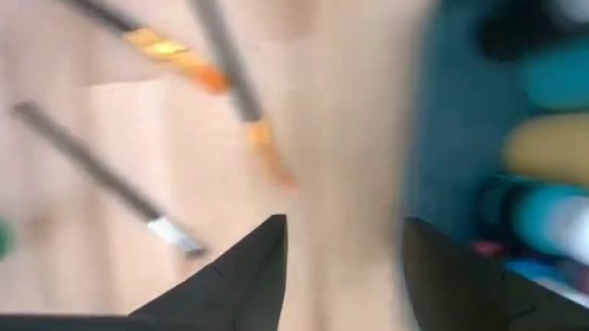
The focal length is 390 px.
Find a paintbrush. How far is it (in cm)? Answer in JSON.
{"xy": [26, 109], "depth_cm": 23.0}
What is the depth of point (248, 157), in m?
0.242
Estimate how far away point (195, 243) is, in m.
0.249
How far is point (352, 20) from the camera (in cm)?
23.1
